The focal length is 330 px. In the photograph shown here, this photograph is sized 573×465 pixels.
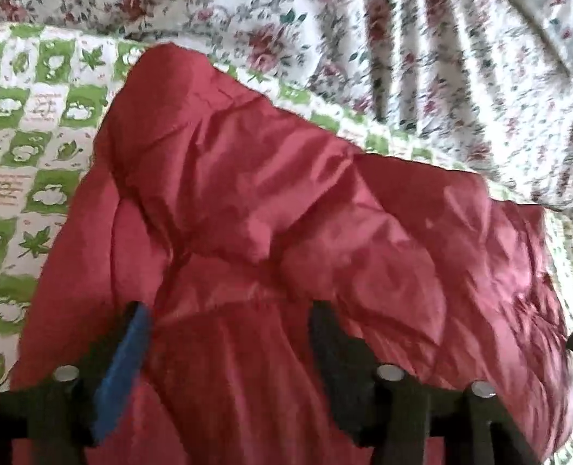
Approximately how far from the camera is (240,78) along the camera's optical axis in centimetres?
28.6

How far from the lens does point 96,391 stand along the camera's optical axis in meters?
0.061

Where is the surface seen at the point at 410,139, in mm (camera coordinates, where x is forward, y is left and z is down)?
(404, -165, -118)

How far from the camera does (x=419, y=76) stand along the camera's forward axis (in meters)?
0.348

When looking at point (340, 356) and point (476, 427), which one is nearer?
point (476, 427)

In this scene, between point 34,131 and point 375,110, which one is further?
point 375,110

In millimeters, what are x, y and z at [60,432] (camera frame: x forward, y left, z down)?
(47, 43, 42)

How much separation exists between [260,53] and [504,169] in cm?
45.5

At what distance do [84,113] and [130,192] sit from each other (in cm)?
18.3

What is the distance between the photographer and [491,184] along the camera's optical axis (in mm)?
489

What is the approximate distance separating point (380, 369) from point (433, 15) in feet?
1.223

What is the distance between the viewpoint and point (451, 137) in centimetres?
43.3

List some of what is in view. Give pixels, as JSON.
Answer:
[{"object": "red padded jacket", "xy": [298, 213]}]

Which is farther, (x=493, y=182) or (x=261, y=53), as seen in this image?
(x=493, y=182)

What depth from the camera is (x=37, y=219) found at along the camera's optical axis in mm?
191

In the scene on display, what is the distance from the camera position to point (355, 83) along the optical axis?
33.8 centimetres

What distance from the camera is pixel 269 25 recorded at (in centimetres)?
26.7

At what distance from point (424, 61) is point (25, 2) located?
437mm
